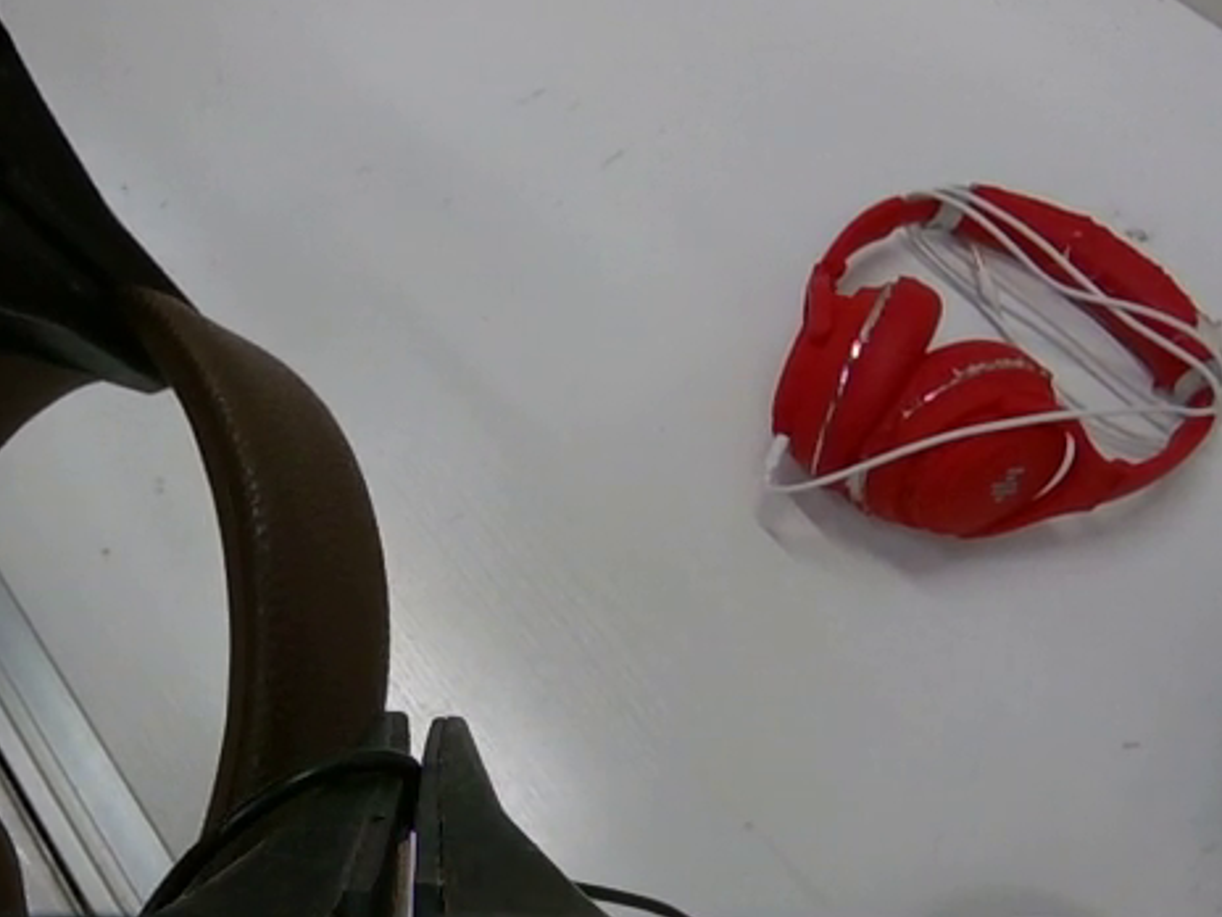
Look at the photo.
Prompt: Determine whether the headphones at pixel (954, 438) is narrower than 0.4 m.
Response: yep

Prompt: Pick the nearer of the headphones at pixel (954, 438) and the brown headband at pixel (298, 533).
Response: brown headband

